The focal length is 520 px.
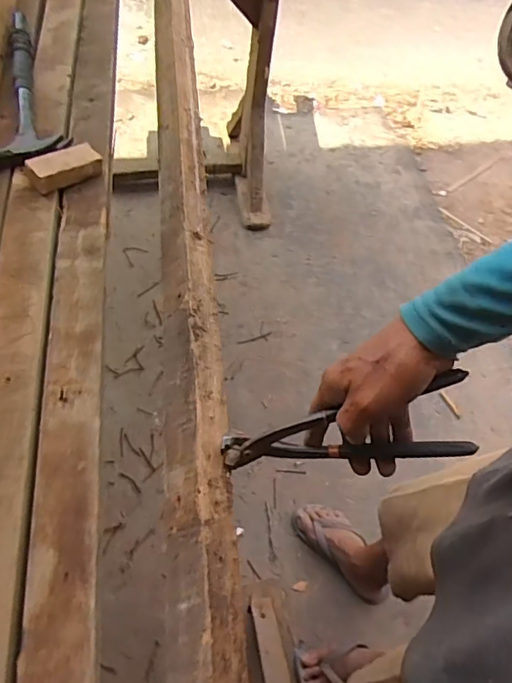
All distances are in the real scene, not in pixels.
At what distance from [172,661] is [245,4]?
1506 mm

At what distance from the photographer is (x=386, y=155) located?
80.57 inches

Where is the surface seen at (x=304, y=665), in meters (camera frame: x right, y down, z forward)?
(0.096, 0.639, 1.035)

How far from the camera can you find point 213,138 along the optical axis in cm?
202.0

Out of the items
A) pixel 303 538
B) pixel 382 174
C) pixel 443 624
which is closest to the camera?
pixel 443 624

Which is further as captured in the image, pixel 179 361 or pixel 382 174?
pixel 382 174

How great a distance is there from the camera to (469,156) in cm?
210.7

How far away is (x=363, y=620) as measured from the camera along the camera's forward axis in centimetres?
110.9

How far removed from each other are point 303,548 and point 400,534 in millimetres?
521

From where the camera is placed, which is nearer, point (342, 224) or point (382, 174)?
point (342, 224)

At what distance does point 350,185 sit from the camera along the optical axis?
1.927 m

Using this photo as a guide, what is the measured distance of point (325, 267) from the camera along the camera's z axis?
170.2 cm

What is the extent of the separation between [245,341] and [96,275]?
2.919 ft

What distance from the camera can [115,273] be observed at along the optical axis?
1560 millimetres

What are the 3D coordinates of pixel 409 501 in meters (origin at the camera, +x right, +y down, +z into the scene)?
(0.209, 0.217, 0.712)

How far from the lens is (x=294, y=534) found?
1.213 m

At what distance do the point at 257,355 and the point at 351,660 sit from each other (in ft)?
2.498

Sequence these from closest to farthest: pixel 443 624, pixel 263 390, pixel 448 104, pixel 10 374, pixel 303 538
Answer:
pixel 443 624, pixel 10 374, pixel 303 538, pixel 263 390, pixel 448 104

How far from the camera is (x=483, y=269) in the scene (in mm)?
363

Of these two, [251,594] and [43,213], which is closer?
[43,213]

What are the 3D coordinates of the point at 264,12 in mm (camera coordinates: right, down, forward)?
(23, -882, 1403)

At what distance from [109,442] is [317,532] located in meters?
0.546

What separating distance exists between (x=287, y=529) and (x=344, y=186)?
1248 mm
